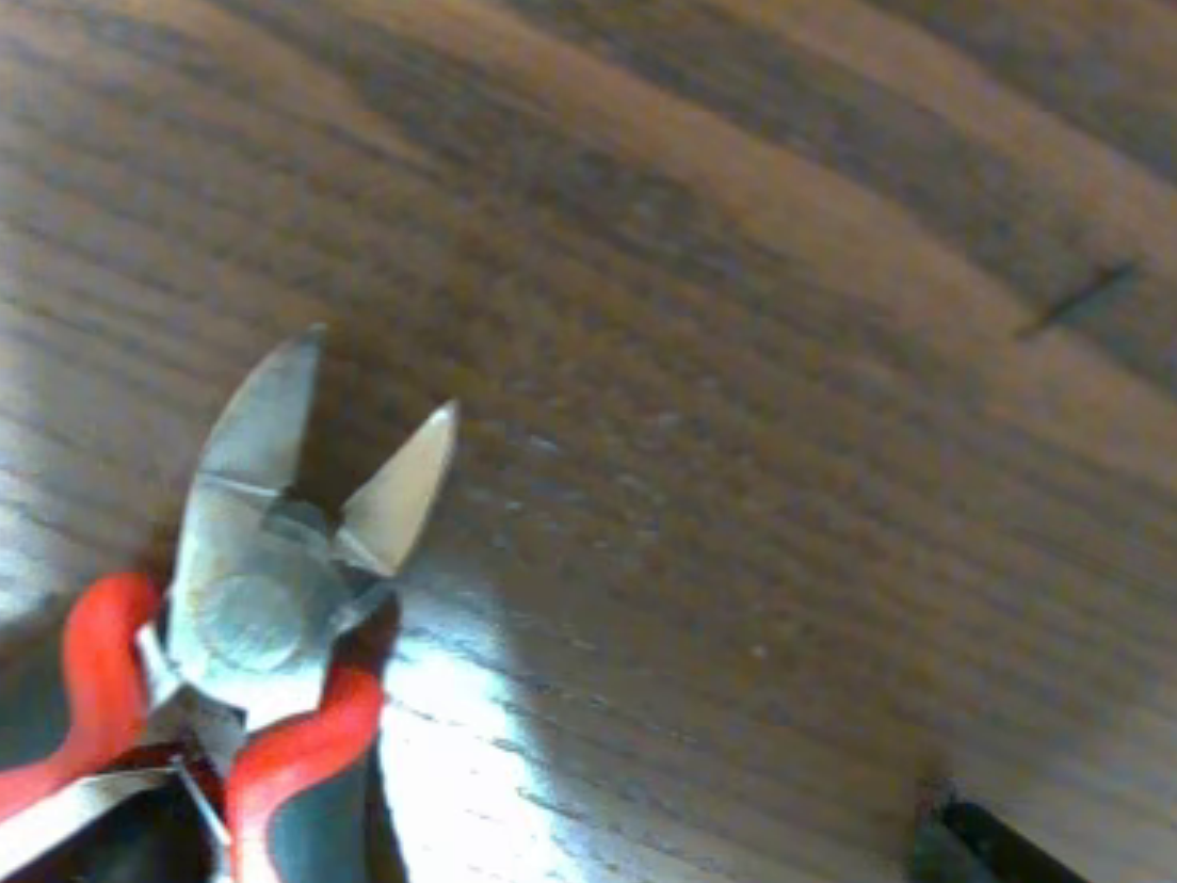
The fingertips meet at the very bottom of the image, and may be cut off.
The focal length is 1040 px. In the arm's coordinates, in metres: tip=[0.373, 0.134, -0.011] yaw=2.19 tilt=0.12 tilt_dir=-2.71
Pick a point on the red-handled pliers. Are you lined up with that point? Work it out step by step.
Red-handled pliers: pixel (219, 644)
Spot straight below the gripper: (553, 841)
Offset right in the image ≈ -0.026 m
Offset up in the image ≈ 0.024 m
Image right, in the arm's axes = (cos(yaw), sin(yaw)) = (cos(2.19), sin(2.19)) = (-0.580, 0.814)
Image up, in the arm's axes = (-sin(yaw), cos(yaw)) = (-0.814, -0.580)
Move = offset right × image right + offset up × image up = -0.026 × (-0.580, 0.814) + 0.024 × (-0.814, -0.580) = (-0.004, -0.035) m
Target = tip + move = (0.373, 0.134) + (-0.004, -0.035) = (0.369, 0.099) m
Length of the move = √((-0.004)² + (-0.035)²) = 0.035 m
Lined up (within 0.02 m)? 0.035 ≥ 0.02, so no
